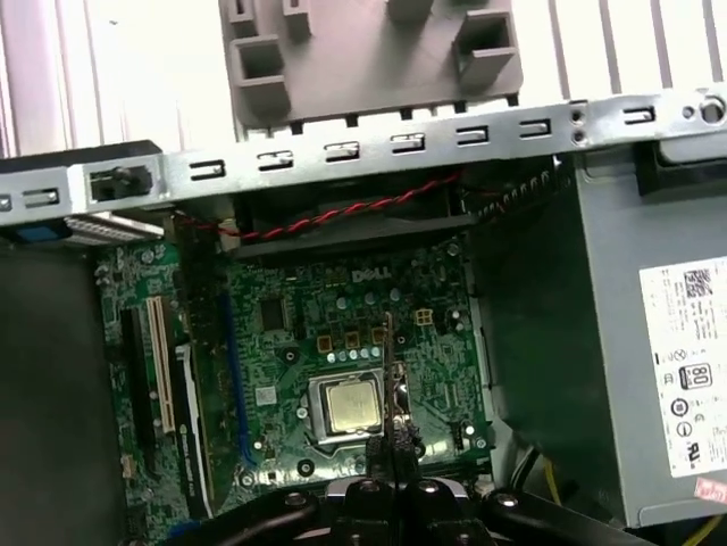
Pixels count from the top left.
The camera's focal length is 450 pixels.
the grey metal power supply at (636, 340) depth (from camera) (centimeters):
17
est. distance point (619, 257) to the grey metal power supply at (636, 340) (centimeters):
3
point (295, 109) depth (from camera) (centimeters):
31
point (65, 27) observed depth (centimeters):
31
